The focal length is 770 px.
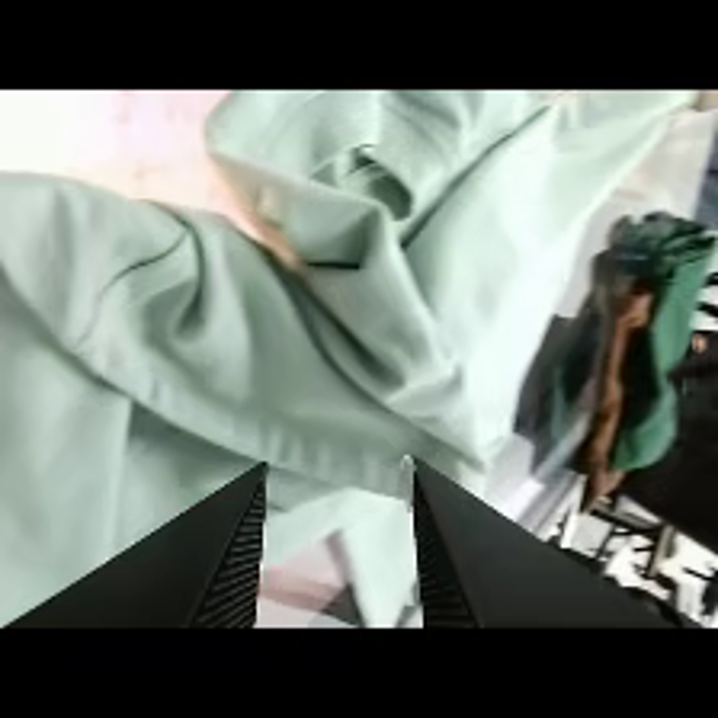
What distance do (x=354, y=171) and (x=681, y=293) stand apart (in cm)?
74.5

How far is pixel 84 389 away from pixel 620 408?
2.935 ft

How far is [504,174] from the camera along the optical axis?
0.410m

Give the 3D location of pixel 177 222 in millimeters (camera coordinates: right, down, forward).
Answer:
(-39, -37, 193)

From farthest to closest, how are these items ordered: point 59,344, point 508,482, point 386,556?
point 508,482 → point 386,556 → point 59,344

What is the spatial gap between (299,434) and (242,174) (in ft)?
0.258

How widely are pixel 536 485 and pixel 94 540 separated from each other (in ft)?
2.261

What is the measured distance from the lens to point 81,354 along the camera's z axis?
0.194 m

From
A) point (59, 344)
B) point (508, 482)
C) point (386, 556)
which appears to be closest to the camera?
point (59, 344)

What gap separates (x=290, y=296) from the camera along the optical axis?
216 mm

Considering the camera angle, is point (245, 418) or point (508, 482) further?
point (508, 482)

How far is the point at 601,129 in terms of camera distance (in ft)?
1.718

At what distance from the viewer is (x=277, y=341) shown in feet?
0.717

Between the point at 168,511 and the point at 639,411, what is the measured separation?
847mm

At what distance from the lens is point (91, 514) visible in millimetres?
218

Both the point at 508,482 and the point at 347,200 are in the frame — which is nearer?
the point at 347,200

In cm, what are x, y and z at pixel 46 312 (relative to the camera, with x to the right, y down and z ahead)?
(-6.9, -1.4, 18.4)

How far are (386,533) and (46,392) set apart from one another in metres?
0.336

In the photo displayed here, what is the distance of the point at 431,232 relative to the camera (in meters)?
0.363

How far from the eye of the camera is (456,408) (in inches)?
8.88

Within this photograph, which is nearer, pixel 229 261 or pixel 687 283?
pixel 229 261

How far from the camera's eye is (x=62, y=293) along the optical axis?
184 mm

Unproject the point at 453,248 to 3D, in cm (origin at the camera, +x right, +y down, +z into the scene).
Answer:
(5.6, -5.8, 36.4)
